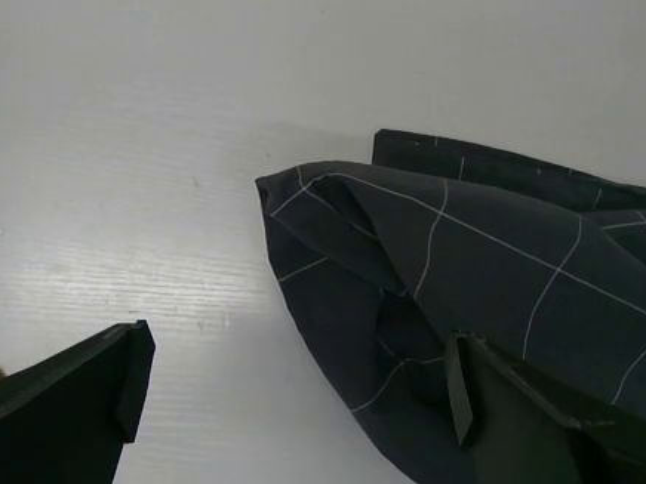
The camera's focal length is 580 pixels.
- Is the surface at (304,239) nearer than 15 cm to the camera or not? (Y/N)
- N
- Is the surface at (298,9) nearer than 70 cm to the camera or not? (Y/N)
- Y
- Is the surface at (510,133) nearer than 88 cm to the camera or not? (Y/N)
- Y
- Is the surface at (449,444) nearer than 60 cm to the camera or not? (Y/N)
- Y
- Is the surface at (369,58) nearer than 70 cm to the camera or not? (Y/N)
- Y
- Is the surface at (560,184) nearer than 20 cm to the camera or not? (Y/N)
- N
